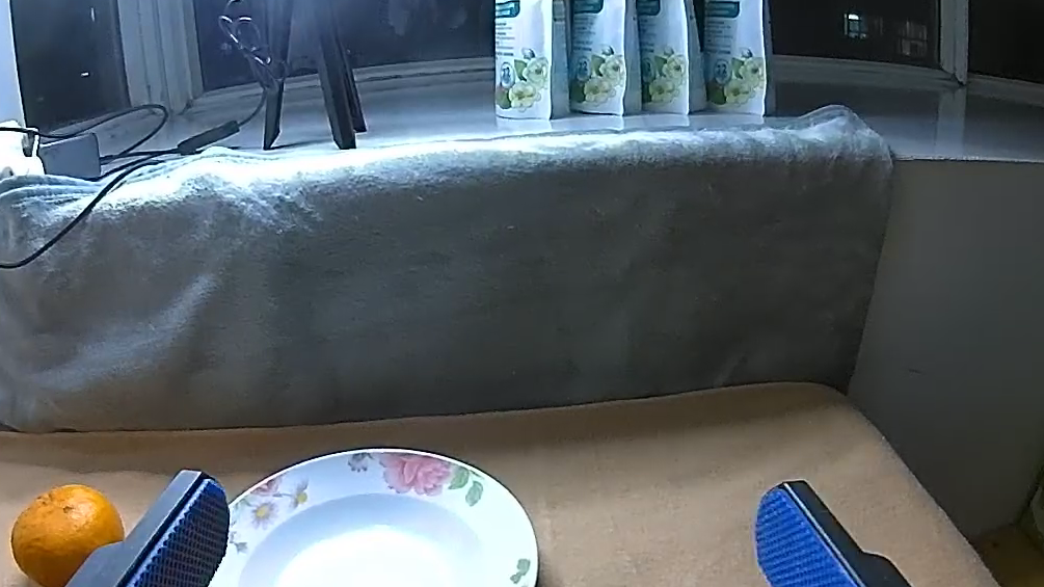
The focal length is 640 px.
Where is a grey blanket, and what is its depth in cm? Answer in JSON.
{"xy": [237, 288], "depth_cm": 37.4}
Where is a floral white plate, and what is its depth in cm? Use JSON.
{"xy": [370, 579], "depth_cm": 31.5}
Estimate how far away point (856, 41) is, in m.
1.046
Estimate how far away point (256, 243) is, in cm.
36.7
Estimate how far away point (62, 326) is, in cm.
38.2
